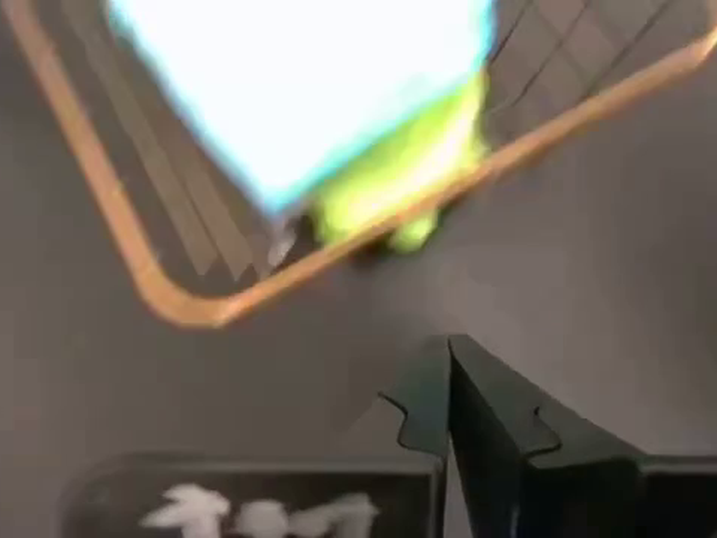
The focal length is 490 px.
Depth estimate for pixel 666,136, please. -> It's roughly 27.1 cm from the lens.
Tell me whether pixel 41,263 is closer to the camera than pixel 475,480. Write 1 for yes and 0 for no. -> 0
what is distance between pixel 368,387 and pixel 50,195 -> ~22.2 cm
Can you measure pixel 196,259 to pixel 666,136? -> Around 28.5 cm.
